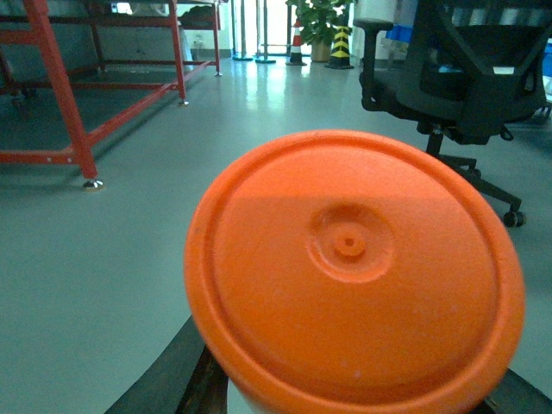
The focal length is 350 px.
lens-to-pixel (370, 304) distance (centimeters): 6.3
lens-to-orange-lidded container at (354, 272) distance (centimeters): 6.3
lens-to-pixel (436, 128) distance (centimeters): 128.0
lens-to-pixel (441, 57) distance (centimeters): 102.8
lens-to-pixel (454, 205) distance (centimeters): 6.2
lens-to-pixel (407, 220) distance (centimeters): 6.2
closer to viewer pixel (304, 213) vs pixel (59, 69): pixel (304, 213)
